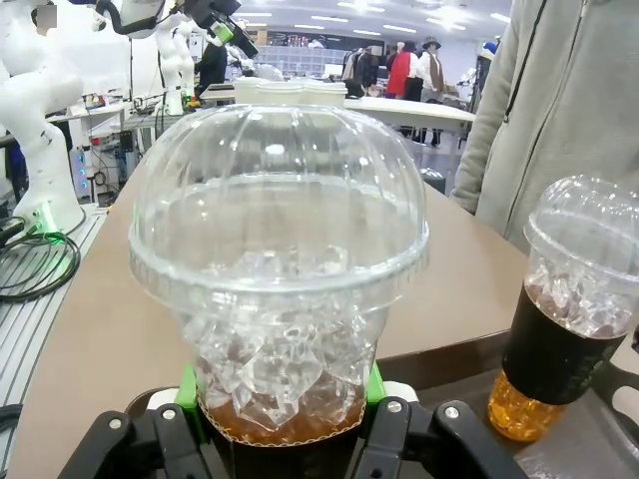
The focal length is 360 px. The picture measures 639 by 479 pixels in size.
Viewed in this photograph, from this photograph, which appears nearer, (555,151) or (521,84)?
(555,151)

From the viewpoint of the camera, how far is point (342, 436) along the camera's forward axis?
0.355ft

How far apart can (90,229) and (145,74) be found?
85.18 inches

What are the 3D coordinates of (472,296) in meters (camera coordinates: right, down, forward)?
(0.168, 0.053, 0.373)

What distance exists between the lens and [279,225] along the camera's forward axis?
9.2cm

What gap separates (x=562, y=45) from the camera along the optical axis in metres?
0.400

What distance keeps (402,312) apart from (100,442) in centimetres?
30.4

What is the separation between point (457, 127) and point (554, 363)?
2.268m

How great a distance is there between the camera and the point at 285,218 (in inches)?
3.61

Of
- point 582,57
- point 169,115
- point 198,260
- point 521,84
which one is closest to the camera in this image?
point 198,260

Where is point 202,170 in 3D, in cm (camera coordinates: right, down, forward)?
(-3.2, -2.1, 9.1)

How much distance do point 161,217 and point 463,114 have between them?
8.161 feet

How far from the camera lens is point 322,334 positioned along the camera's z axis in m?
0.093

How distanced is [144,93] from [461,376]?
288.6 centimetres

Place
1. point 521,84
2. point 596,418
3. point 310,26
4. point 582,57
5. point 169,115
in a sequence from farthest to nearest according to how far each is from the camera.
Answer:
point 310,26 → point 169,115 → point 521,84 → point 582,57 → point 596,418

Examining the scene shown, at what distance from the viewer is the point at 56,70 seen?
0.580 meters

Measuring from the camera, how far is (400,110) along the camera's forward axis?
197.8 cm

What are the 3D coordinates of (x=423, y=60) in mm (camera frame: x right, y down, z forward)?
(1552, -2826, 4765)

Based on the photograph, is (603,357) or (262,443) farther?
(603,357)

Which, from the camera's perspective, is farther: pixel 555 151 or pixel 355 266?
pixel 555 151

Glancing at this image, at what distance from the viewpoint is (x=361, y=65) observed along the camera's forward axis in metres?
6.032

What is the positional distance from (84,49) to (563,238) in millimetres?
2605

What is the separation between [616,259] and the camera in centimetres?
13.2
